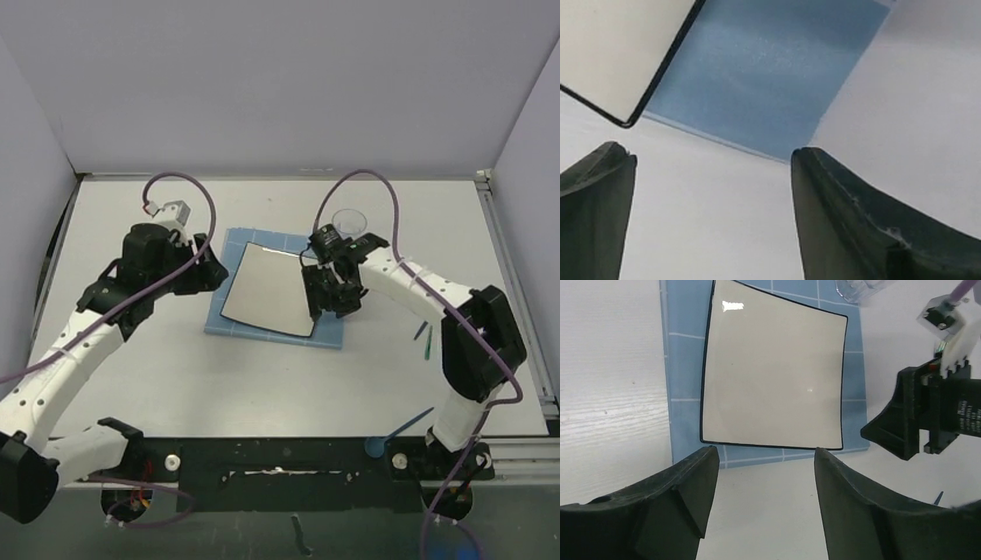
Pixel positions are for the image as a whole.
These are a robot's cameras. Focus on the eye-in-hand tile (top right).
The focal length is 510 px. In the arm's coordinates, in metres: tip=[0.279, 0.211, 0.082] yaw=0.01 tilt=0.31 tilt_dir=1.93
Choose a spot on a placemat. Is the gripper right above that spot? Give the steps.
Placemat: at (826, 3)
Going straight down, the gripper lands at: (728, 59)
Offset right in the image ~ 0.035 m
Offset up in the image ~ 0.025 m
Image right, in the arm's axes = (cos(yaw), sin(yaw)) = (cos(0.01), sin(0.01)) = (1.000, 0.010)
Image up, in the arm's axes = (-sin(yaw), cos(yaw)) = (-0.010, 1.000)
Move = offset right * image right + offset up * image up = 0.035 * (1.000, 0.010) + 0.025 * (-0.010, 1.000) = (0.035, 0.025) m
Goal = tip + move = (0.279, 0.211) + (0.035, 0.025) = (0.314, 0.236) m
Length of the move = sqrt(0.035**2 + 0.025**2) = 0.043 m
Lined up (within 0.02 m)? 0.043 >= 0.02, so no
